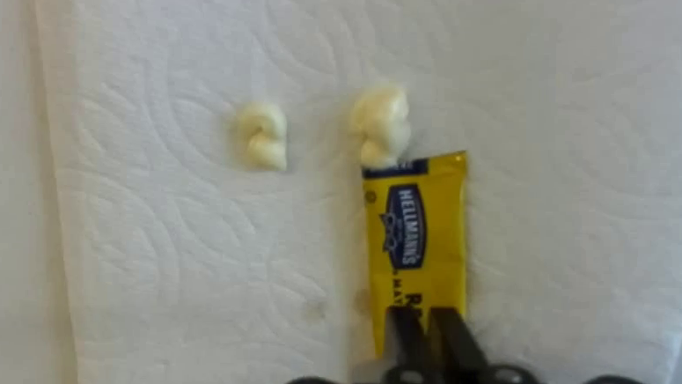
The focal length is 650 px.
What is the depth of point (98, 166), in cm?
18.2
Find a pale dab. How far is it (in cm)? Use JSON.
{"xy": [382, 127], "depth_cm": 17.2}
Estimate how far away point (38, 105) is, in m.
0.180
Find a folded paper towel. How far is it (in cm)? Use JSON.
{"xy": [199, 343], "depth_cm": 20.1}
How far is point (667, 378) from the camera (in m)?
0.189
